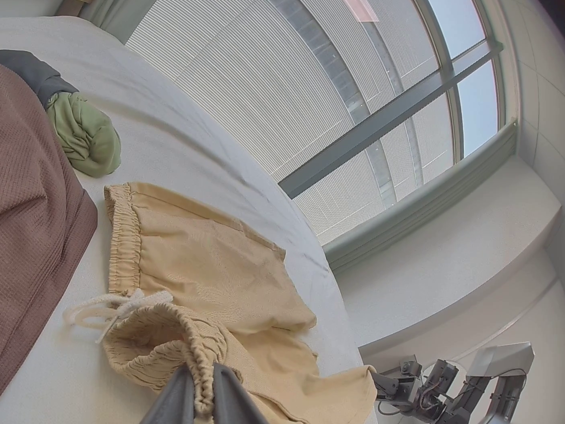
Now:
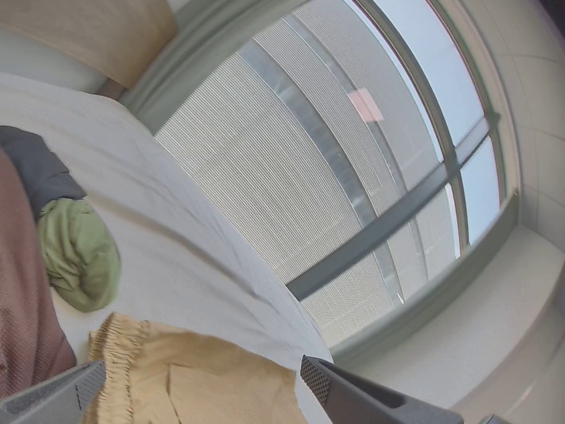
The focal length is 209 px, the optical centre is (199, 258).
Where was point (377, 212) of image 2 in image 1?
[371, 111]
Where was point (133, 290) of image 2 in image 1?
[132, 164]
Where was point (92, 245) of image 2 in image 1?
[95, 122]
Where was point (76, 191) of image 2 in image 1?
[70, 88]
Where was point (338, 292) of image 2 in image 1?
[329, 190]
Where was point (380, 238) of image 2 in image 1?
[373, 134]
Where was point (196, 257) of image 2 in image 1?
[184, 144]
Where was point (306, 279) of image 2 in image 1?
[297, 178]
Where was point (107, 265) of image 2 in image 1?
[110, 135]
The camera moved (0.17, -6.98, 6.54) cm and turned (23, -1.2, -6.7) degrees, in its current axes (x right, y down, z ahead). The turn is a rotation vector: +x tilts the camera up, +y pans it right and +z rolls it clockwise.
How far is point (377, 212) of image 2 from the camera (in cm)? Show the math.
In image 1: (371, 111)
Lens distortion: too large to triangulate
Estimated depth ≈ 113.3 cm
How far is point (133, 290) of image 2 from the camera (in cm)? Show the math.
In image 1: (132, 164)
Lens distortion: too large to triangulate
Estimated depth ≈ 26.8 cm
